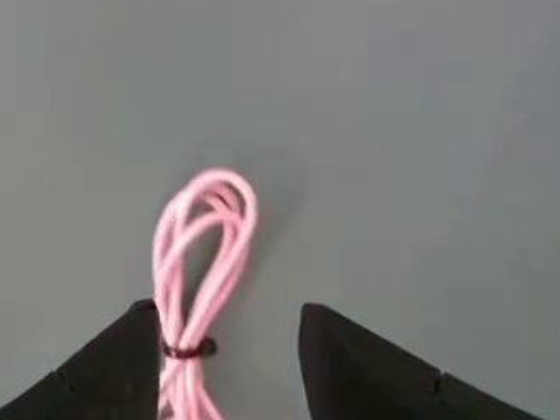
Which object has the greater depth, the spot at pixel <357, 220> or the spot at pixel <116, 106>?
the spot at pixel <357, 220>
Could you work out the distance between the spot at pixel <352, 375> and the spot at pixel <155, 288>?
10.4 centimetres
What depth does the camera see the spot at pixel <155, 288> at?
17.3 centimetres
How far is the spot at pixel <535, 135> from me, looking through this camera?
18.6 centimetres
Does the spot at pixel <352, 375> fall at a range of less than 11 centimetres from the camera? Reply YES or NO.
YES
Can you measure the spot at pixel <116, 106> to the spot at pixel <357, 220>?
8.5 centimetres
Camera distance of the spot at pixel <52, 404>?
6.0 centimetres
